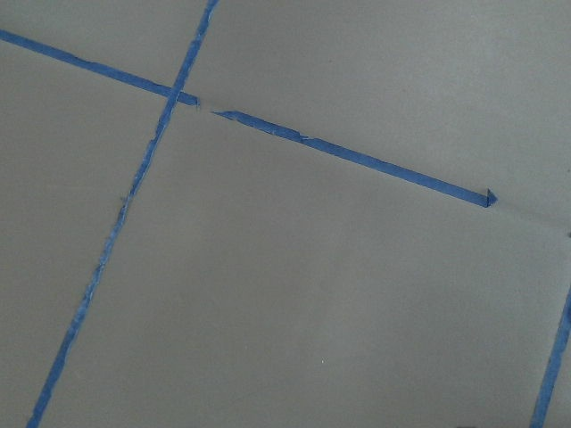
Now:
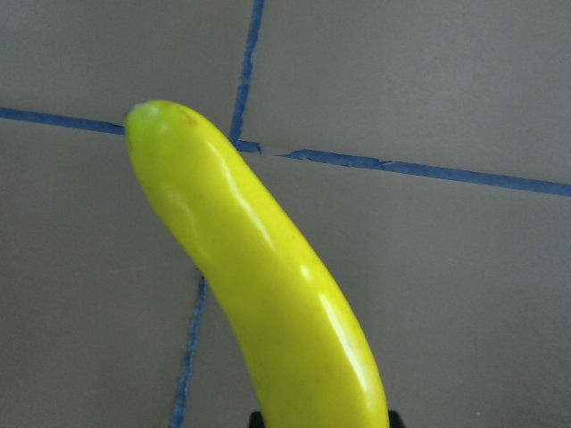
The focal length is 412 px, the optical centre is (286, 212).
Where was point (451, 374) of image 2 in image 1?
[312, 328]
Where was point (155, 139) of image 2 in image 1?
moved
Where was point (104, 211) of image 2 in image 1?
[53, 133]
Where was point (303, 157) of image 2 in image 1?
[234, 118]
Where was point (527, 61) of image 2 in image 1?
[462, 67]
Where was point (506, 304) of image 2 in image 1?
[375, 280]
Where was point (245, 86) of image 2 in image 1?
[198, 41]
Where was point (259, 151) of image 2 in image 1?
[196, 105]
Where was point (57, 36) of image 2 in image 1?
out of view
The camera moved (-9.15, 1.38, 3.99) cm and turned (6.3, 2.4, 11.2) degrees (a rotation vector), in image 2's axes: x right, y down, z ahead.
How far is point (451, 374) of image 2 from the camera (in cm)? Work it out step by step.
Same point in image 1: (312, 328)
Lens distortion: small
With the camera's turn undone = (312, 328) rotated by (-6.3, -2.4, -11.2) degrees = (323, 372)
Shift in x = 323 - 451 = -128 px
Pixels from centre = 323 - 286 = 37 px
Depth = (focal length * move right - pixels from centre * move ahead) / shift = (412 * (-9.15) - 37 * 3.99) / (-128) = (-3769.8 - 147.63) / (-128) = -3917.43 / (-128) = 30.6 cm
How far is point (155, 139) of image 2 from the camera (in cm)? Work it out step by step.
Same point in image 1: it moved, so can't triangulate
Depth ≈ 12.8 cm
